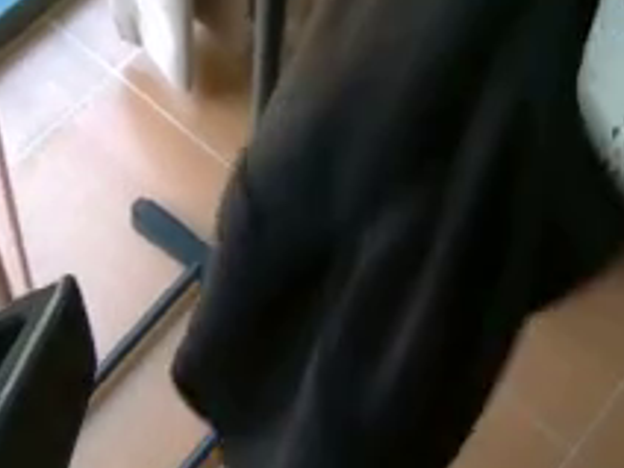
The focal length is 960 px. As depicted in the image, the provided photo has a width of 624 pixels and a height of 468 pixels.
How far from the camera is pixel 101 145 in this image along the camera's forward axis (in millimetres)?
1320

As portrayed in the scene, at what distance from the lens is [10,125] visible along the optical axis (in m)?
1.332

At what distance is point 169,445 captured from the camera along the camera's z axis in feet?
3.806

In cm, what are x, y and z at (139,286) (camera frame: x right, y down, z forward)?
(-21.8, 7.0, 124.3)

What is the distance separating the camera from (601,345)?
4.113ft

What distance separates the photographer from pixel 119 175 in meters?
1.304

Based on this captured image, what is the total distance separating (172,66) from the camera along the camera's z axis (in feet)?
4.359

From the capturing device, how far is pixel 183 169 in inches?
51.64

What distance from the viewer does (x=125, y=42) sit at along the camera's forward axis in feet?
4.535

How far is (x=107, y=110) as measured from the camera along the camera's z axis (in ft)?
4.396

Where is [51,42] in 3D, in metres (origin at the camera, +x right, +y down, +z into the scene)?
(-0.353, -0.257, 1.375)

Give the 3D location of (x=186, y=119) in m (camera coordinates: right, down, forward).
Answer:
(-0.167, -0.152, 1.342)
